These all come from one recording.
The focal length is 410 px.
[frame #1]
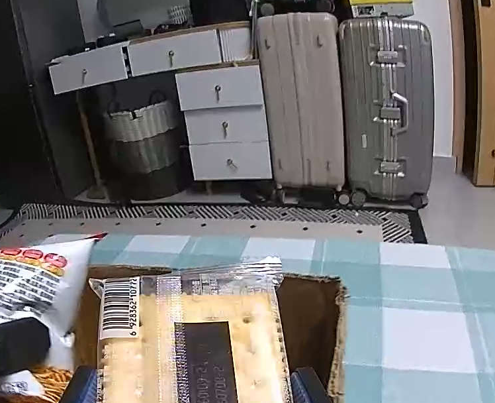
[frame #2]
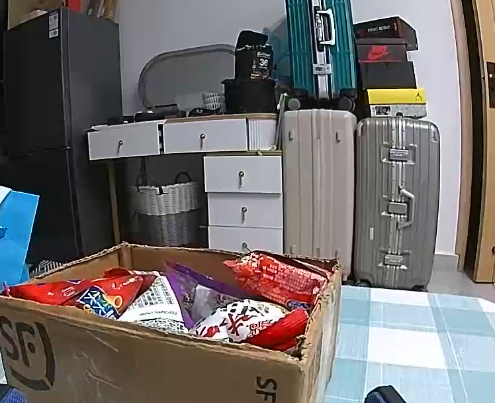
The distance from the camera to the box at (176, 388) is 18 cm.
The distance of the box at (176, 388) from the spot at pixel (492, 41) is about 252 cm.
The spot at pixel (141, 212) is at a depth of 233 cm.
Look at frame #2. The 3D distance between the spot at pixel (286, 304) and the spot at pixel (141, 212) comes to 215 cm.
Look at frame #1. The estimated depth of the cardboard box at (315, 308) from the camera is 23 cm.
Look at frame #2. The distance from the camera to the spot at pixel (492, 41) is 192 cm.
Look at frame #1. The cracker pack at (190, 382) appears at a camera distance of 11 cm.
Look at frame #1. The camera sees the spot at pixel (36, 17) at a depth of 191 cm.
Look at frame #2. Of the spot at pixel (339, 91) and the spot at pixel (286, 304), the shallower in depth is the spot at pixel (286, 304).
